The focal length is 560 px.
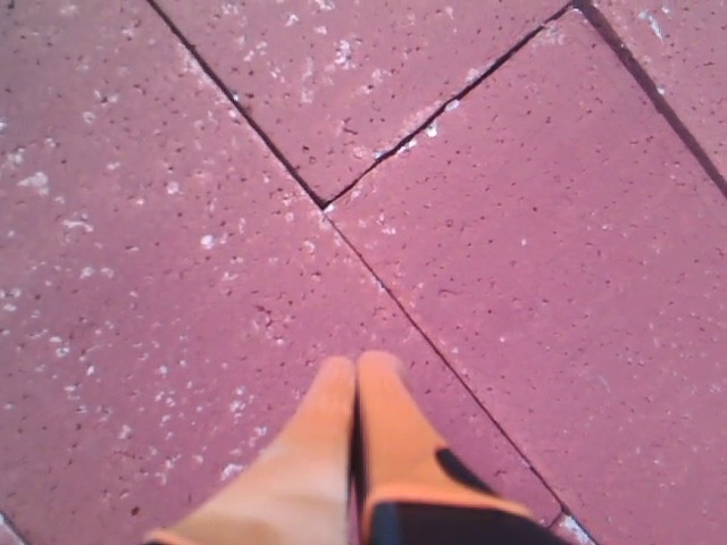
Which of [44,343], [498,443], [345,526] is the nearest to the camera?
[345,526]

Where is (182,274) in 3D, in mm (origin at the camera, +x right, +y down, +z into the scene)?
(-53, 7, 165)

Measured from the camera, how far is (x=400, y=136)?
0.183 m

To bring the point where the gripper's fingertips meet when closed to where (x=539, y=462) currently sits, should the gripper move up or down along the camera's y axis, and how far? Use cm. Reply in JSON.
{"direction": "down", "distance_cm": 3.7}

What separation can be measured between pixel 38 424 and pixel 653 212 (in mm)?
205

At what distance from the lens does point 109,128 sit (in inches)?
6.47

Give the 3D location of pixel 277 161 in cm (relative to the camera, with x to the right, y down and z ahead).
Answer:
(-2.6, -2.7, 17.4)

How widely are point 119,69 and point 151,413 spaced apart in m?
0.101

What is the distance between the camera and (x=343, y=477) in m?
0.073

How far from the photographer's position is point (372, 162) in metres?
0.180

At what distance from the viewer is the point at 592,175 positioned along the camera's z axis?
0.643 feet

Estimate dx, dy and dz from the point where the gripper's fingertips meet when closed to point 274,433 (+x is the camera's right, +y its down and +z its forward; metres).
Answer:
(-0.025, 0.022, 0.046)

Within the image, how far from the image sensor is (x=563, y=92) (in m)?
0.197

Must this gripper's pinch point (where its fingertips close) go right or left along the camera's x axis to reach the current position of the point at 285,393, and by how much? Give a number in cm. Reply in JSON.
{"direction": "left", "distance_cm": 2.2}

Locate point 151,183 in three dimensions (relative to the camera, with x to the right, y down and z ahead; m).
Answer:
(-0.062, -0.019, 0.165)

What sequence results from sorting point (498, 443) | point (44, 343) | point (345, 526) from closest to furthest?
point (345, 526) → point (44, 343) → point (498, 443)

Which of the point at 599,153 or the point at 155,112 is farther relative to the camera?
the point at 599,153

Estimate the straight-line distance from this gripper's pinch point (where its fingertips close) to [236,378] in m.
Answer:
0.058

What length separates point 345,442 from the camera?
0.082 meters

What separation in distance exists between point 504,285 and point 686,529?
0.104 meters

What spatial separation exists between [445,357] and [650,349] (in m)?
0.073

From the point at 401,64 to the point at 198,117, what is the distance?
0.068m

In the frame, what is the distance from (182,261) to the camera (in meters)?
0.165

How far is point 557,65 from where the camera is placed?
0.647ft

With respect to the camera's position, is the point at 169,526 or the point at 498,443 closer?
the point at 169,526

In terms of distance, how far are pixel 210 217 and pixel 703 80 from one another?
18.4 centimetres

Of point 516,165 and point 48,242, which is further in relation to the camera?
point 516,165
